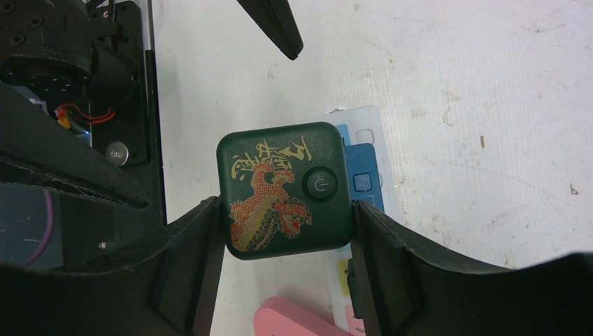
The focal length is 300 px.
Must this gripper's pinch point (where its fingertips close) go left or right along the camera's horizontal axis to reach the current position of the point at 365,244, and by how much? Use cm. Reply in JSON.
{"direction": "right", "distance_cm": 3.1}

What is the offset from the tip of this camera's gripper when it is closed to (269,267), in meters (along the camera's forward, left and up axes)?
(0.175, 0.023, -0.089)

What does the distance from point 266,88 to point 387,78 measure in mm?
132

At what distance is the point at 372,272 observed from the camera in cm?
10.8

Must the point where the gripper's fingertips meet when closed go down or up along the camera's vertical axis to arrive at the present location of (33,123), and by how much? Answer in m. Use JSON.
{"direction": "up", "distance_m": 0.034}

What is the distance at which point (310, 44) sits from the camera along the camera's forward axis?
33.7 cm

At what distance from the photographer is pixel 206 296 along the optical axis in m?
0.112

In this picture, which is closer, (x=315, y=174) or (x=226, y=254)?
(x=315, y=174)

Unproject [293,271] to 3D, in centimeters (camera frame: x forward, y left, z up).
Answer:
(32.1, 0.1, -10.9)

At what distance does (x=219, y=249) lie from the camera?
0.431ft

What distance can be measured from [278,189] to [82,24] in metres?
0.260

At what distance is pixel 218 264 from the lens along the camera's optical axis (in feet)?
0.428

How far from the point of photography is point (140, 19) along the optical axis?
0.366 metres

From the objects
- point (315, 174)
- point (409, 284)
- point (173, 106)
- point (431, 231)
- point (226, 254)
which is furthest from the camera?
point (173, 106)

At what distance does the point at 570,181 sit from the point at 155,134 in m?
0.438

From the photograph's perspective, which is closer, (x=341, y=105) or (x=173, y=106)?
(x=341, y=105)

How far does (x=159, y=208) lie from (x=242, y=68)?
0.187 meters

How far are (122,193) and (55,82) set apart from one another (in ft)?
0.702

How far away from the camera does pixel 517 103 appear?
0.300 meters

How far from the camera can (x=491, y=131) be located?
302mm

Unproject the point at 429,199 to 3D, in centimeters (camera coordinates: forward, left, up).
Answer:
(30.6, -13.7, -3.2)

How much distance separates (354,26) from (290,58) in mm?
228

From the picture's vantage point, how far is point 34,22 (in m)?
0.233

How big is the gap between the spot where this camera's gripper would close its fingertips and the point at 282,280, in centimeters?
20.0

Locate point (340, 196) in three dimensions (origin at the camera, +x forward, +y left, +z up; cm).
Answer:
(13.0, -2.0, -1.2)

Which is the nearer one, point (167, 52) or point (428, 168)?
point (428, 168)

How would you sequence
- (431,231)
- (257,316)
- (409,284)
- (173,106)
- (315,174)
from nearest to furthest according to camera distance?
(409,284) < (315,174) < (257,316) < (431,231) < (173,106)
